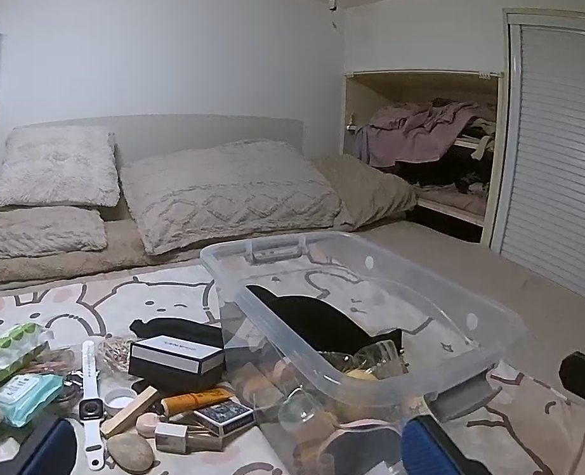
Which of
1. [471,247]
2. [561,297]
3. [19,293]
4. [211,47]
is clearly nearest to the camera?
[19,293]

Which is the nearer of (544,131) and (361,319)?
(361,319)

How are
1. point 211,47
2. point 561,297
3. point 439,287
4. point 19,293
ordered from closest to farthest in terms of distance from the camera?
1. point 439,287
2. point 19,293
3. point 561,297
4. point 211,47

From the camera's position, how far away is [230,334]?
1.782 ft

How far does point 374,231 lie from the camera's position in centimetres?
136.5

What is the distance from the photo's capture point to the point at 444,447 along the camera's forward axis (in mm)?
84

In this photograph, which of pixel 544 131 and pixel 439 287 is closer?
pixel 439 287

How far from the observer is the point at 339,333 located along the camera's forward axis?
1.588 ft

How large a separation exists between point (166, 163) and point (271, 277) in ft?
2.592

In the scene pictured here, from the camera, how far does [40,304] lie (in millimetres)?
721

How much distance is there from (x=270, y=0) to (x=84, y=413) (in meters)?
1.635

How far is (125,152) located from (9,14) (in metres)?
0.722

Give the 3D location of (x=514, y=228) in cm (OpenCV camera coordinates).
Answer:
(75.2, -6.1, 116.6)

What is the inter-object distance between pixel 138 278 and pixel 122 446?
0.561 metres

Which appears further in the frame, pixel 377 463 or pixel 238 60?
pixel 238 60

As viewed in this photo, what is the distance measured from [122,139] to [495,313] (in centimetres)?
130.4

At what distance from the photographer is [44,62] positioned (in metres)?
1.060

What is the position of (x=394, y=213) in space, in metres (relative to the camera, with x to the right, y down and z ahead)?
(0.392, -0.101, 1.471)

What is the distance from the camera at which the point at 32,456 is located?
67mm

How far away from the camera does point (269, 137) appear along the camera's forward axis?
1.626 meters

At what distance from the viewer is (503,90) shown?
3.621ft

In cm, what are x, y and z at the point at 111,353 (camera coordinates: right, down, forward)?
(-28.5, 17.8, 54.8)

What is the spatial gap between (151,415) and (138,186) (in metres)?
0.873
